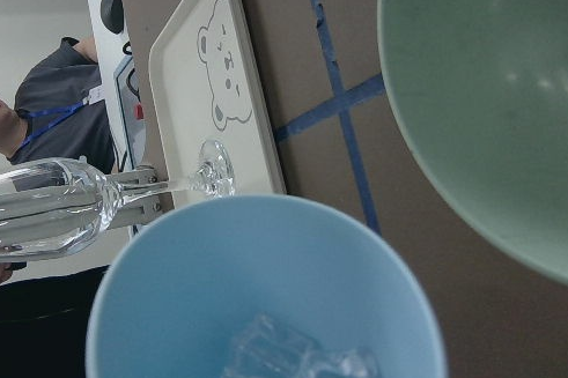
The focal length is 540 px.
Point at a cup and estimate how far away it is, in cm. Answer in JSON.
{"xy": [263, 303], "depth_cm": 20.1}
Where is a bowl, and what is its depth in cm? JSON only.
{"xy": [494, 47], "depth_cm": 18.5}
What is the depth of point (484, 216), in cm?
15.7
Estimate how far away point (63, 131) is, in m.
1.644
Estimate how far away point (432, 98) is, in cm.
18.2
